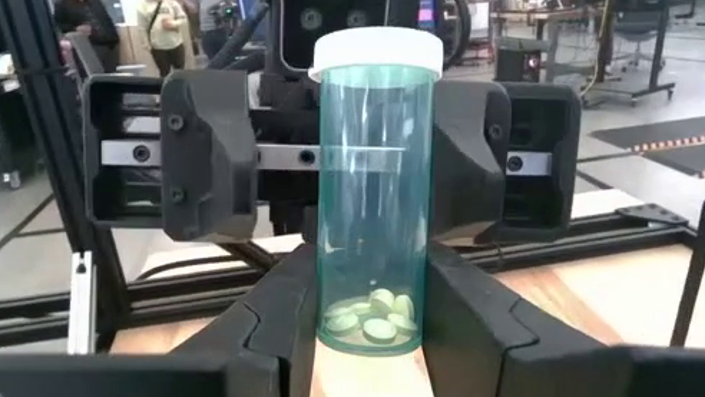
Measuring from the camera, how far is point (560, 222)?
0.19 m

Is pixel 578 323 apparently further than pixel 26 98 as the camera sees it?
Yes

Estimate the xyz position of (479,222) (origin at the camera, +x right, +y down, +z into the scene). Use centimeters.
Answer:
(3.0, 0.6, 11.2)

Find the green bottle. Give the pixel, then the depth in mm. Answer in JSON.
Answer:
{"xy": [376, 195], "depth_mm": 91}

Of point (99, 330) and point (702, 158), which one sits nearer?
point (99, 330)

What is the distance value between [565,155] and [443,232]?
7.8cm

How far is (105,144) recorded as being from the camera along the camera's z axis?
0.16 metres

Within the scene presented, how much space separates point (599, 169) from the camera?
310.6 centimetres

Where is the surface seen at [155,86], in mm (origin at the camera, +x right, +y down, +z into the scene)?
(-73, -41, 165)

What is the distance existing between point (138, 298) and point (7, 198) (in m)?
3.58

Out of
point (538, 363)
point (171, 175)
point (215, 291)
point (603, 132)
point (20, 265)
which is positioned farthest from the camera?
point (603, 132)

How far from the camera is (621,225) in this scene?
0.68 metres

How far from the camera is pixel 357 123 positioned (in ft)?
0.30

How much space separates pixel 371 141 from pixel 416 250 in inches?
0.92

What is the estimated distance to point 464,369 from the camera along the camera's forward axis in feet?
0.25

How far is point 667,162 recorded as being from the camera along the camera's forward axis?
10.269 ft

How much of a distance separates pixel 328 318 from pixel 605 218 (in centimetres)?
68.9

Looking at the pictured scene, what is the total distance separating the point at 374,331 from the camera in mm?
91
